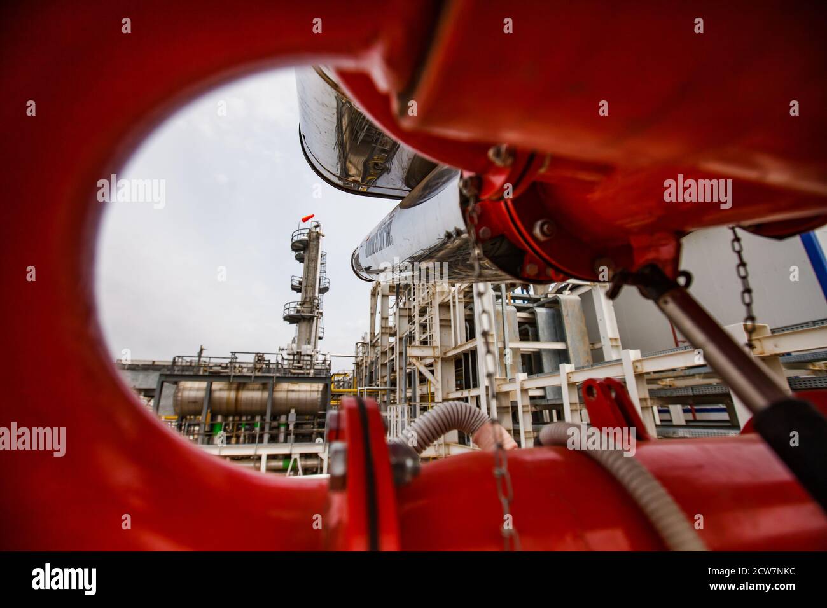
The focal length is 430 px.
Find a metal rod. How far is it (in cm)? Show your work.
Position in the image: (722, 352)
Edges: (665, 294), (772, 403)
Size in pixels = √((772 - 665)² + (403 - 294)²) = 153 px
Physical size ≈ 19.7 cm
Distance = focal length × physical size / size in pixels = 430 × 19.7 / 153 = 55.4 cm
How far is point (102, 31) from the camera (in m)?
0.388
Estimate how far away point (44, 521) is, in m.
0.426
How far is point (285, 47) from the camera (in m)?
0.383
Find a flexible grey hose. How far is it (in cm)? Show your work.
Position in the image: (637, 490)
Edges: (556, 421), (705, 547)
Size in pixels = √((705 - 556)² + (547 - 421)²) = 195 px
Physical size ≈ 23.5 cm
Distance = focal length × physical size / size in pixels = 430 × 23.5 / 195 = 51.8 cm
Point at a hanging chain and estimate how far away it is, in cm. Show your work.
Position in the image: (491, 373)
Edges: (468, 181), (511, 549)
Size in pixels = √((511 - 468)² + (549 - 181)²) = 371 px
Physical size ≈ 45.8 cm
Distance = focal length × physical size / size in pixels = 430 × 45.8 / 371 = 53.1 cm
